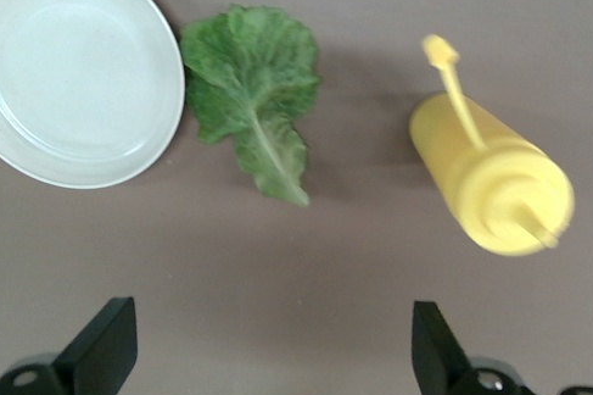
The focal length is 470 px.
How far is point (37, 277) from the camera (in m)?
0.474
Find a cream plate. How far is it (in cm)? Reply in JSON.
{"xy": [65, 66], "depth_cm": 40.5}
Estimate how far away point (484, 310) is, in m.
0.466
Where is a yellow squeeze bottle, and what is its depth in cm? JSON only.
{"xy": [496, 182], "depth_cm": 25.1}
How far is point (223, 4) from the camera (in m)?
0.393
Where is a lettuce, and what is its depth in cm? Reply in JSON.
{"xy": [256, 90], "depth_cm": 39.2}
